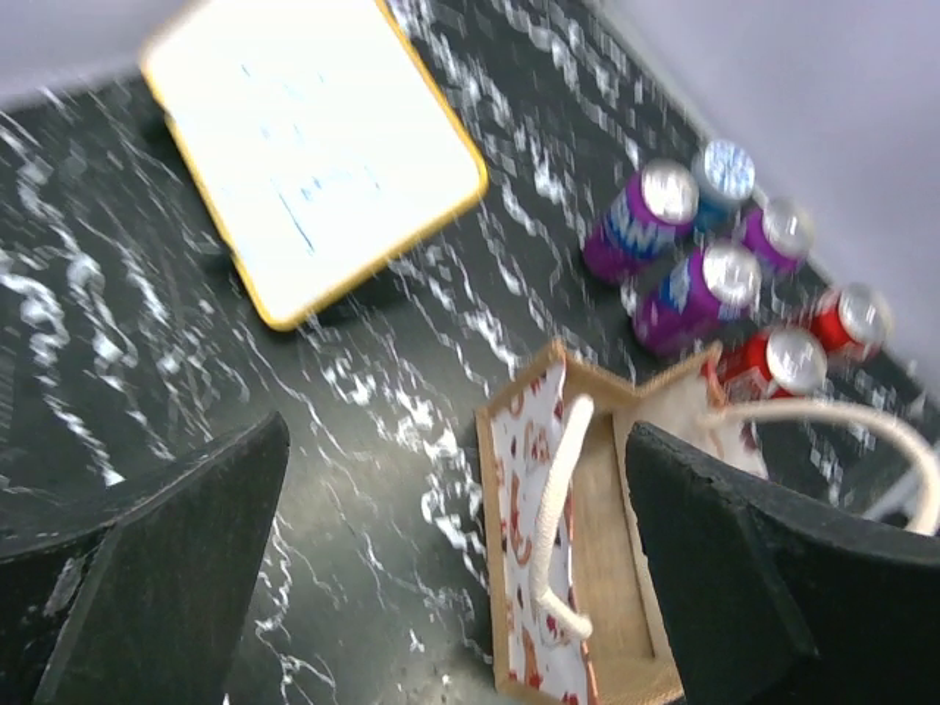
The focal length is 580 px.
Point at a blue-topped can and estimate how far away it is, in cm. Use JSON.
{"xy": [723, 168], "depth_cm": 57.8}
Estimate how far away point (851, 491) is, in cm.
55.7
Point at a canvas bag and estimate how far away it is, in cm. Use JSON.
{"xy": [579, 635], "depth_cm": 29.3}
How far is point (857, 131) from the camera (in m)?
0.61
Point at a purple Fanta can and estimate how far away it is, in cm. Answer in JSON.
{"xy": [779, 231], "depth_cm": 50.4}
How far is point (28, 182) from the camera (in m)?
0.48
